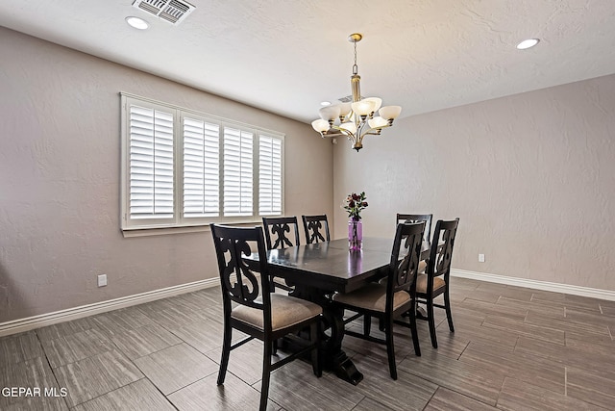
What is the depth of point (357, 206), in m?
2.820
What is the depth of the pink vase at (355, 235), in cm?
278.7
